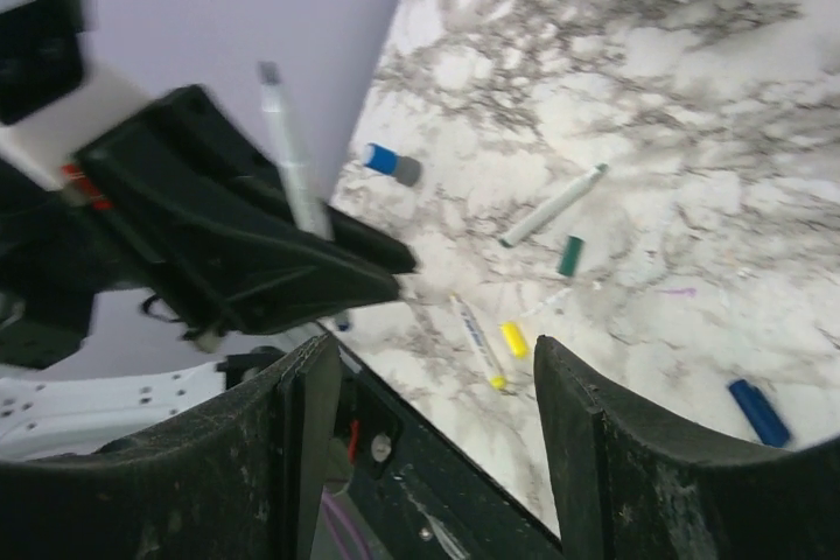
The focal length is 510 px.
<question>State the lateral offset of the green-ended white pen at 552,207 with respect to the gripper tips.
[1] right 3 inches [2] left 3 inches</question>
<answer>1</answer>
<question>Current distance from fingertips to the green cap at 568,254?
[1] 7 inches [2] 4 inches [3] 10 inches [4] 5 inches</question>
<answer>3</answer>
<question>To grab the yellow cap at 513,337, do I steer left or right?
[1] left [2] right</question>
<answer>2</answer>
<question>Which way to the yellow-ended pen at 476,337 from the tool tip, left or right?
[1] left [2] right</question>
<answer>2</answer>
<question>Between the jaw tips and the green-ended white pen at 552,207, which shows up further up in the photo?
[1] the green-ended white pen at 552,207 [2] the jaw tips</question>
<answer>1</answer>
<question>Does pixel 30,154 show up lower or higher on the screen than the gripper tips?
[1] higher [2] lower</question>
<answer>1</answer>
